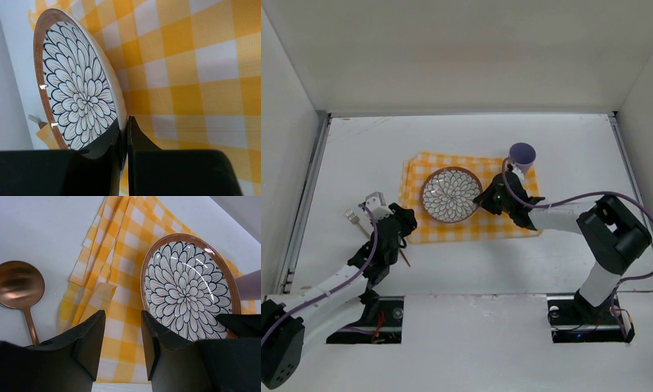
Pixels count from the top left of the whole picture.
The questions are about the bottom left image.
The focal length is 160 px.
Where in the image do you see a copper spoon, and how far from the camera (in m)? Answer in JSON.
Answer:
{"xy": [20, 284], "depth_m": 0.164}

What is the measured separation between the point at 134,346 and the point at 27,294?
0.470 ft

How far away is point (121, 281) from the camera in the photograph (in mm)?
234

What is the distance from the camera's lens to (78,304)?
0.661ft

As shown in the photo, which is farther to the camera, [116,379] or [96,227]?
[96,227]

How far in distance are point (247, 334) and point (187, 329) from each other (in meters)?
0.093

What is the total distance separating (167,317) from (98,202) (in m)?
0.223

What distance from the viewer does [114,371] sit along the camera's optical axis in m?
0.201

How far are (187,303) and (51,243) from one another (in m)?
0.239

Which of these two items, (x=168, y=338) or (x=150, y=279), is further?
(x=150, y=279)

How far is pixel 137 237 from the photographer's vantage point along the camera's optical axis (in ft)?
0.896

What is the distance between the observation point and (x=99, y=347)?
0.124 metres

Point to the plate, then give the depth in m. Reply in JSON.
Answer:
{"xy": [187, 286], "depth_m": 0.301}

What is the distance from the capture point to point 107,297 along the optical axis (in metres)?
0.173

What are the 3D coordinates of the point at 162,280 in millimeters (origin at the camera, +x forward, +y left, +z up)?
(273, -53, 27)

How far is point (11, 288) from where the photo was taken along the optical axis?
0.160 meters

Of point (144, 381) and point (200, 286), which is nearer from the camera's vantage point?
point (144, 381)

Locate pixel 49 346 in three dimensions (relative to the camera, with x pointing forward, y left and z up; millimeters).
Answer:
(67, 35, -21)

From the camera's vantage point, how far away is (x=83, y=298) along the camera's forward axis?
0.651 feet
